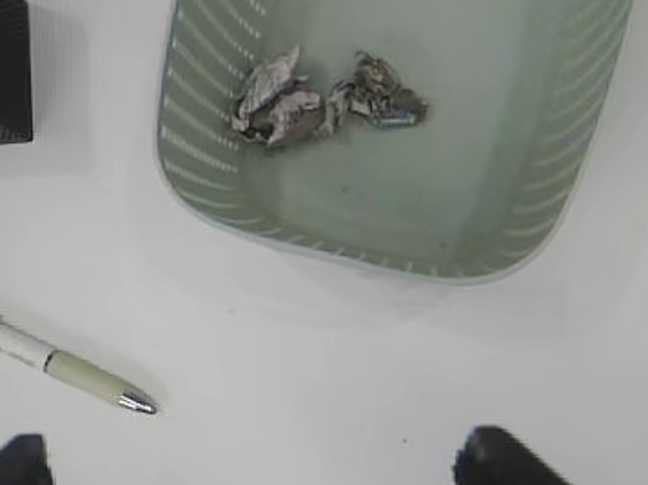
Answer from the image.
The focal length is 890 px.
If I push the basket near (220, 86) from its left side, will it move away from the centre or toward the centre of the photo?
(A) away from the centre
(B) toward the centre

(B)

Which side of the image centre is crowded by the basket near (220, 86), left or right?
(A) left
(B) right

(A)

